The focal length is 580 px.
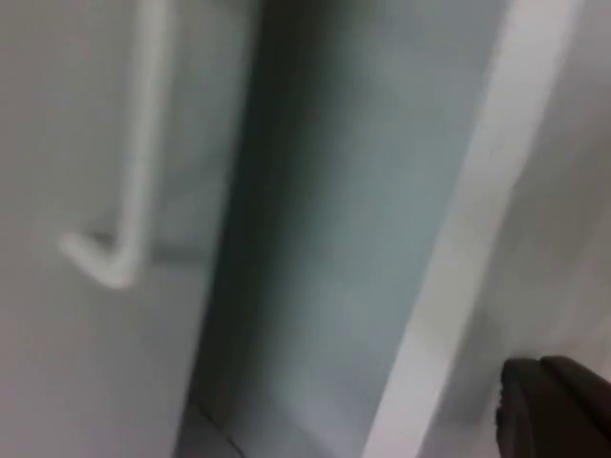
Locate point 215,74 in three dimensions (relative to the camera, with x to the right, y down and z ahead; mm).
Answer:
(-23, -40, 142)

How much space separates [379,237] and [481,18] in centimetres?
7.8

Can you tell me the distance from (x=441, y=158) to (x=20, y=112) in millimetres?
130

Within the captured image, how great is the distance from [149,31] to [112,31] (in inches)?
0.40

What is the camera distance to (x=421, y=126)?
0.20 meters

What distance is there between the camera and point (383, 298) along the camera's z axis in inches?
8.44

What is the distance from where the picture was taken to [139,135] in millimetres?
124

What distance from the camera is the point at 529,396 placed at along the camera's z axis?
0.10 metres

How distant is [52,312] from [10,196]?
0.099 feet

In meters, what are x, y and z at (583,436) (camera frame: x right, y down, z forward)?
(0.040, 0.029, 0.086)

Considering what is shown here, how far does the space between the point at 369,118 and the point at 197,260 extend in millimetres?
83

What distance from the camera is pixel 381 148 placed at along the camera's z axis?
20.4 centimetres

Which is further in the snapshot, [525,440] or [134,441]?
[134,441]

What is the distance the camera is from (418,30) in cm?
19.4

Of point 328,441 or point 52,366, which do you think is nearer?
point 52,366

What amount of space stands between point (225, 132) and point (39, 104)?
0.151 feet

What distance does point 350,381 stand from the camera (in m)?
0.23

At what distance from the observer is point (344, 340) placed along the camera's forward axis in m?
0.22

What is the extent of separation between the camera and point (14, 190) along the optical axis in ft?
0.40

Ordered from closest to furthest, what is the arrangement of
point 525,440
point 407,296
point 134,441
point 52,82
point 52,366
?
1. point 525,440
2. point 52,82
3. point 52,366
4. point 134,441
5. point 407,296

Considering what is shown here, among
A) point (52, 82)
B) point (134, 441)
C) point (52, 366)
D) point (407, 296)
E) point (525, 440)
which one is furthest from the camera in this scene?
point (407, 296)

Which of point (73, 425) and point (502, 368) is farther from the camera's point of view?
point (73, 425)

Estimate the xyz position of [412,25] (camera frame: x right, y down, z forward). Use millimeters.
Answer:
(34, -70, 194)
